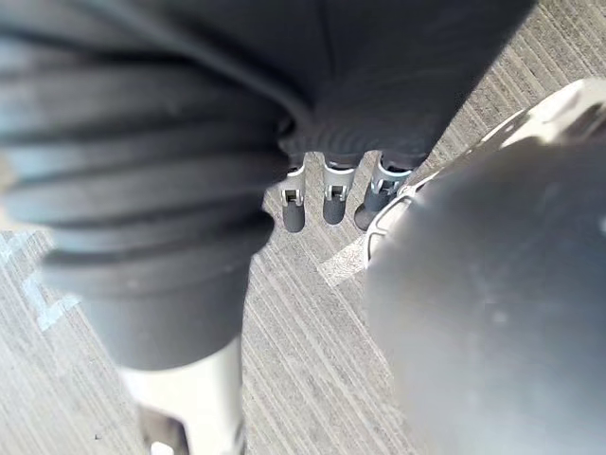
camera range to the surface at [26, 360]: 77.3 cm
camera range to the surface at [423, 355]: 12.0 cm
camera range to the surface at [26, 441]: 79.3 cm
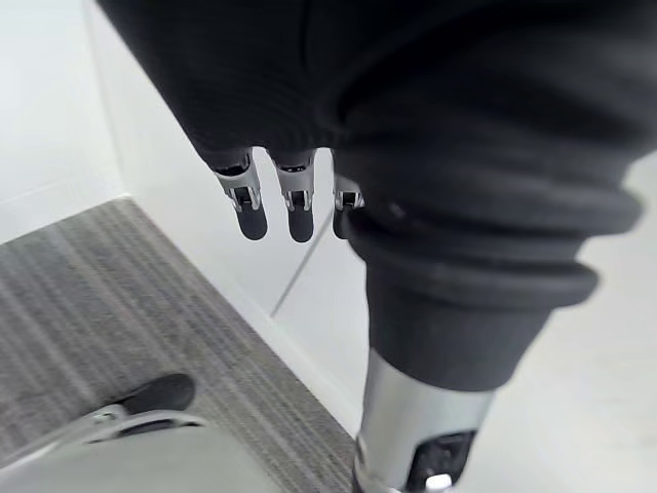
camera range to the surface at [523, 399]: 30.0 cm
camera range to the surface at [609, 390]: 23.7 cm
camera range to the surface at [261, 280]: 55.2 cm
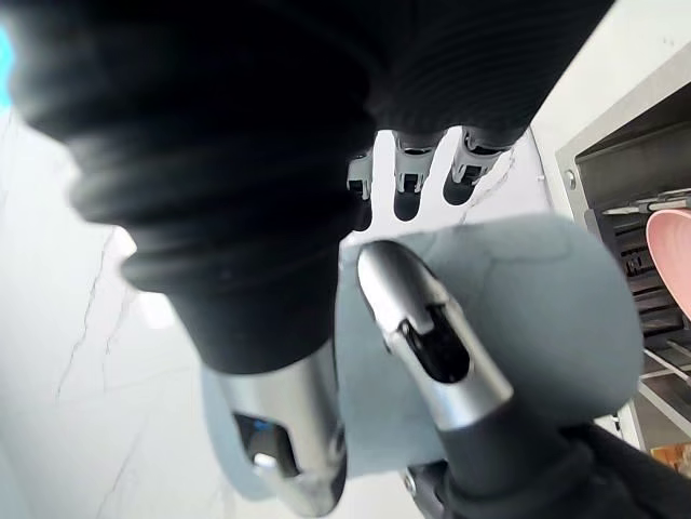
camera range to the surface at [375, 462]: 10.2 cm
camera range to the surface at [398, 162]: 14.0 cm
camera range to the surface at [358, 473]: 10.4 cm
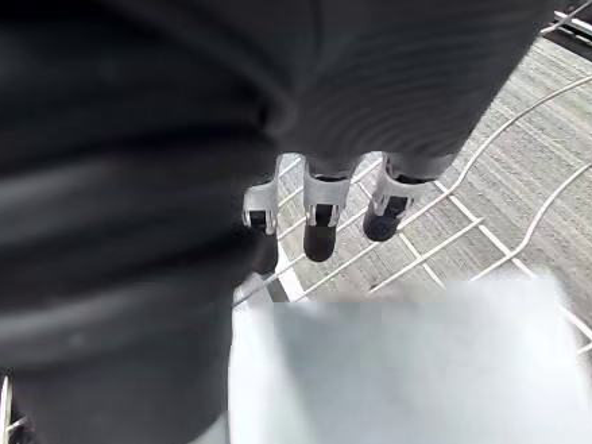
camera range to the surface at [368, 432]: 10.2 cm
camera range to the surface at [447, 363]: 11.0 cm
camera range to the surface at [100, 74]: 4.4 cm
